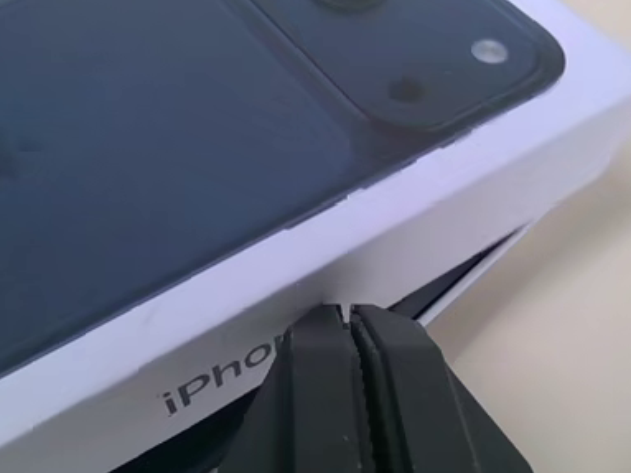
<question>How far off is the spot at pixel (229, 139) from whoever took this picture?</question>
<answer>10.5cm</answer>
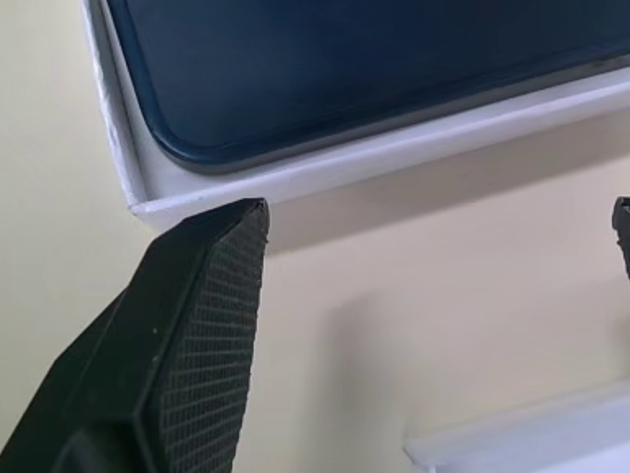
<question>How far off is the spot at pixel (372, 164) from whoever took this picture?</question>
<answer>13.0cm</answer>
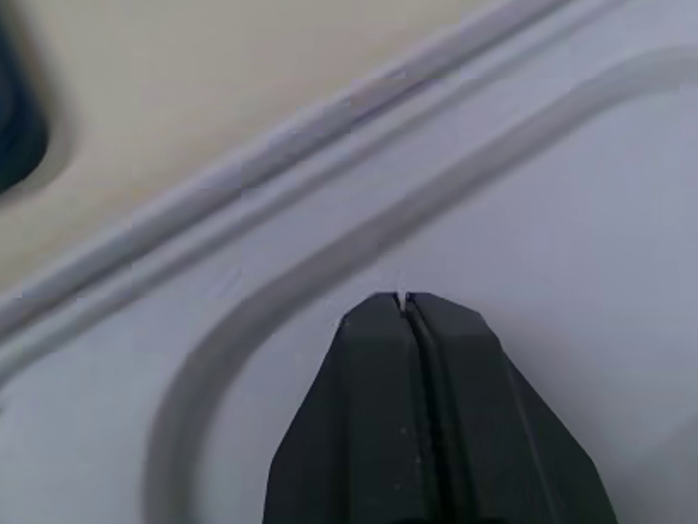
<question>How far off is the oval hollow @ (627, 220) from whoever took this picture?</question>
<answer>11.5cm</answer>
